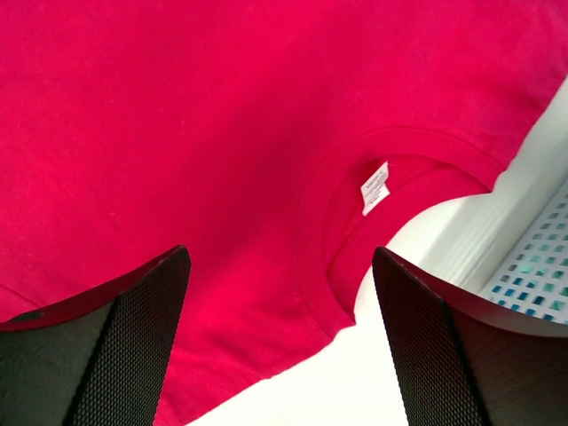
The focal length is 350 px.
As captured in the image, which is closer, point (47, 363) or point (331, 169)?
point (47, 363)

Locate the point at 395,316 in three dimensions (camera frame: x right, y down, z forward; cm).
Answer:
(3.9, 3.7, 12.3)

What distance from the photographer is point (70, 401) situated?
70 millimetres

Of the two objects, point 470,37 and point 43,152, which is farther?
point 470,37

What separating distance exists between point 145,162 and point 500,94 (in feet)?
0.88

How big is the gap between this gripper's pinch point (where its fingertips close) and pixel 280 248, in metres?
0.09

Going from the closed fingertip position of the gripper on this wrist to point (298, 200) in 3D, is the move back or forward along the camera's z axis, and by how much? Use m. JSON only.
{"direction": "forward", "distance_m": 0.090}

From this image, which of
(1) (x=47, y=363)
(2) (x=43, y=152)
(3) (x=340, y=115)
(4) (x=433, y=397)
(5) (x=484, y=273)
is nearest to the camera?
(1) (x=47, y=363)

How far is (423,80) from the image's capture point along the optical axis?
252 millimetres

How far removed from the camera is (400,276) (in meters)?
0.12

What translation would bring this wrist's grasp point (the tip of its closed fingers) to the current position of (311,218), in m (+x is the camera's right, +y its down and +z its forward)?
(0.021, -0.014, 0.094)

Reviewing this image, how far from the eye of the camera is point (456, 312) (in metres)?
0.08

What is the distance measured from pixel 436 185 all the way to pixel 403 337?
7.01 inches

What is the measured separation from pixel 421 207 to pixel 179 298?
0.19m

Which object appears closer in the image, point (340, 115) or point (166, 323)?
point (166, 323)

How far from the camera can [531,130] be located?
28.0 centimetres

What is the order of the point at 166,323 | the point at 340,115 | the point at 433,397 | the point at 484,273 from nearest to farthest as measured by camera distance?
the point at 433,397, the point at 166,323, the point at 340,115, the point at 484,273

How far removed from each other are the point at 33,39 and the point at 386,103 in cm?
22.2

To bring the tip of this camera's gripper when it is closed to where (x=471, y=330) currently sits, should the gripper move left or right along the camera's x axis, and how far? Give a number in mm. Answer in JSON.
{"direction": "right", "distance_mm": 42}

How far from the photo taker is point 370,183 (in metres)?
0.24

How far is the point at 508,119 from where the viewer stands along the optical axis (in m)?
0.27

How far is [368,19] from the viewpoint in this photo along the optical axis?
238 mm

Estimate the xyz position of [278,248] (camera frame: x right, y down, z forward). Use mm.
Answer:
(-5, 24, 239)

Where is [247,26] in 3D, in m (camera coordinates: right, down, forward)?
(-0.024, -0.119, 0.221)

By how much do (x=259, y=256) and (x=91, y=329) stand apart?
0.16 metres

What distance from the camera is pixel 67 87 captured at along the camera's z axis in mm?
201

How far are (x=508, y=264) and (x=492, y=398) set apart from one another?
245 mm
